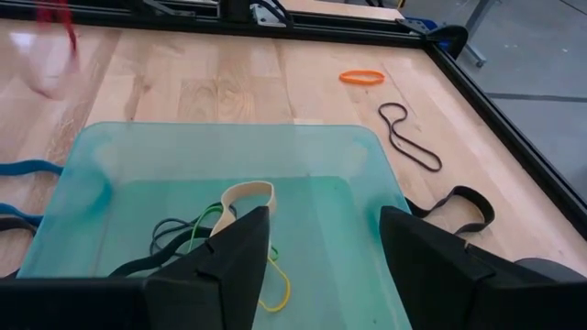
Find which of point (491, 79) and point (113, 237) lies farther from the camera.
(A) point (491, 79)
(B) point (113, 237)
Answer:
(A) point (491, 79)
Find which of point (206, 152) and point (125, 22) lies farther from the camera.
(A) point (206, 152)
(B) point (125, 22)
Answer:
(B) point (125, 22)
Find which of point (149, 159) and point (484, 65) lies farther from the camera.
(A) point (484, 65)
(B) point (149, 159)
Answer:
(A) point (484, 65)
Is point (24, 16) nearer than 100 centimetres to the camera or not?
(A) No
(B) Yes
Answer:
(B) Yes
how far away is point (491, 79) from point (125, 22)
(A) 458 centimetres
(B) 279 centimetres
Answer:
(B) 279 centimetres
